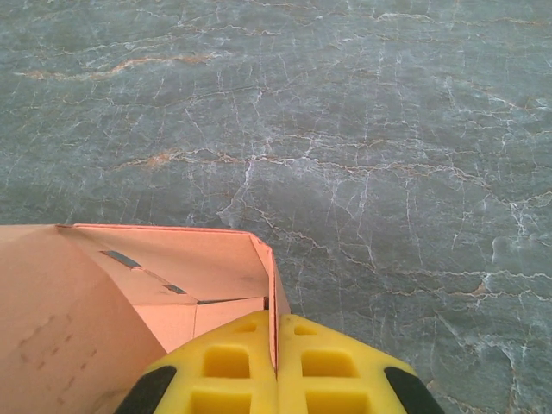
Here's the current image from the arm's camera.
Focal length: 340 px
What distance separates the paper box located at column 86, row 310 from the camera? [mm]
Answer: approx. 77 millimeters
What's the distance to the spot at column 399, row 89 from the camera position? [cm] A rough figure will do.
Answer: approx. 23 centimeters
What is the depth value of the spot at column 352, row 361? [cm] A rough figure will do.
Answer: approx. 7 centimeters
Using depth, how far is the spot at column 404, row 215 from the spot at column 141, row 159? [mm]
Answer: approx. 167 millimeters
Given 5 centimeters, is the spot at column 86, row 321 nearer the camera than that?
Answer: no
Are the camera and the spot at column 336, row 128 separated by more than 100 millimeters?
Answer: yes
